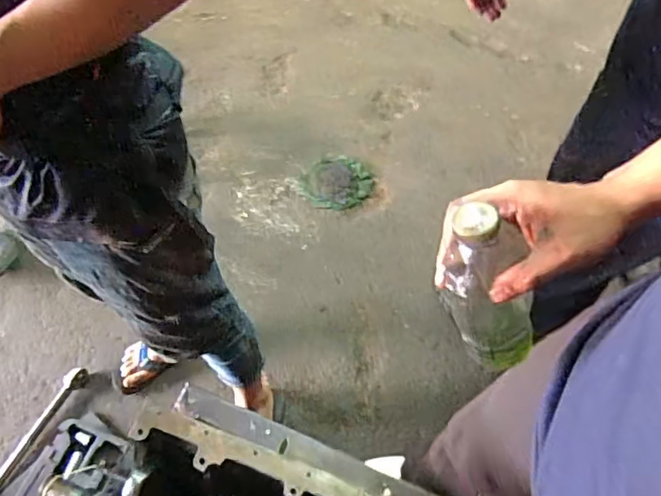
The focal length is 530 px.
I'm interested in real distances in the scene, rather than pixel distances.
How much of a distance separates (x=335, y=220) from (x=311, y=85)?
2.292ft

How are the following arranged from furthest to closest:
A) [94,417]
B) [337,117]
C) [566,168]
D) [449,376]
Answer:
1. [337,117]
2. [449,376]
3. [94,417]
4. [566,168]

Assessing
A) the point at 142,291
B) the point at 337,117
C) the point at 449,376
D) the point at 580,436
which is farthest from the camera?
the point at 337,117

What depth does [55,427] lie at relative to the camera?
1242mm

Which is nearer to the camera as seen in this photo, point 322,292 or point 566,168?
point 566,168

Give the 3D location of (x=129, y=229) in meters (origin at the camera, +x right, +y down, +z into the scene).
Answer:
(-0.278, -0.026, 0.700)

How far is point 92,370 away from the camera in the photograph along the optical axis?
1331 mm

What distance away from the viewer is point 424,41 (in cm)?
227.4

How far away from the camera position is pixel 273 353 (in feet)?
4.642

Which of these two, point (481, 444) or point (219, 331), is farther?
point (219, 331)

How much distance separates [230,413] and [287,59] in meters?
1.578

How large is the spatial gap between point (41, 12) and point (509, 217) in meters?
0.436

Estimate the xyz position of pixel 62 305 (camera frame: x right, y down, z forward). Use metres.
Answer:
(-0.801, 0.170, 1.495)

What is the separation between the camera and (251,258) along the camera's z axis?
1.568 metres

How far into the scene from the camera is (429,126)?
1.941 meters

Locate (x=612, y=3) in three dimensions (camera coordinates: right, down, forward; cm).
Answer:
(114.0, -100.8, 232.5)

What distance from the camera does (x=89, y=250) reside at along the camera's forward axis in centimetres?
70.7

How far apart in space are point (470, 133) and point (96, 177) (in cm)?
154.0

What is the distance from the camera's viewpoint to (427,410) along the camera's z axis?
1.335 m

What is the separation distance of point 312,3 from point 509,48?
87.3 cm

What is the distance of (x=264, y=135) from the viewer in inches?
76.04

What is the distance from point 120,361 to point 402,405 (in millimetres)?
735
